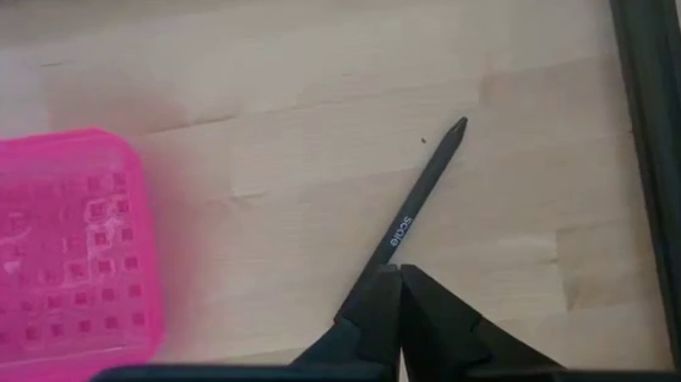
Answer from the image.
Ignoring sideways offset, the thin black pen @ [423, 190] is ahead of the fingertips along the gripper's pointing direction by 12.3 centimetres.
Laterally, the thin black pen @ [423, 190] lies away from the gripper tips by 2.5 centimetres to the right.
